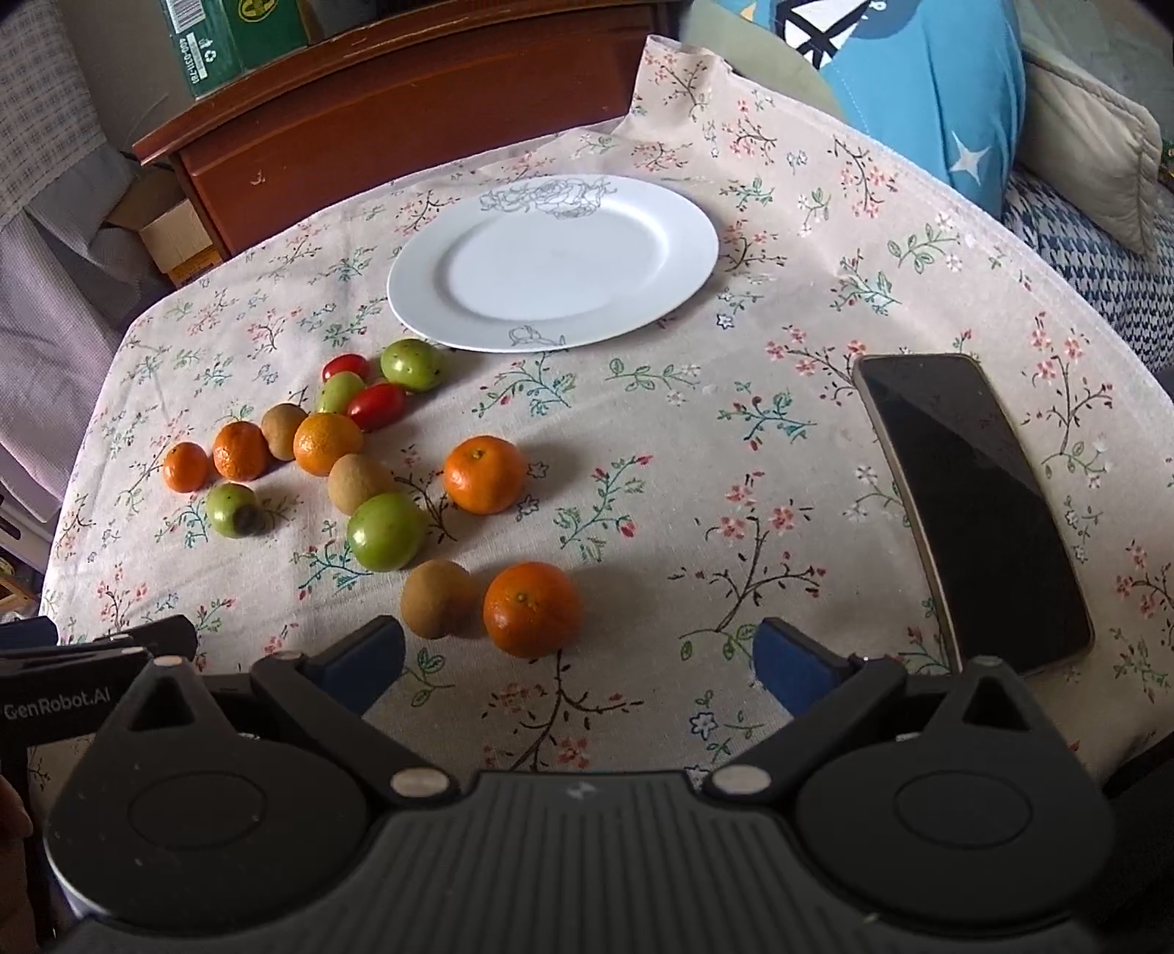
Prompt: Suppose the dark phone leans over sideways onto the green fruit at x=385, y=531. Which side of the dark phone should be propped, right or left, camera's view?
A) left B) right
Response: A)

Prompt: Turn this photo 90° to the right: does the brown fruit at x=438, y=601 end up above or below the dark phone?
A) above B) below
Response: A)

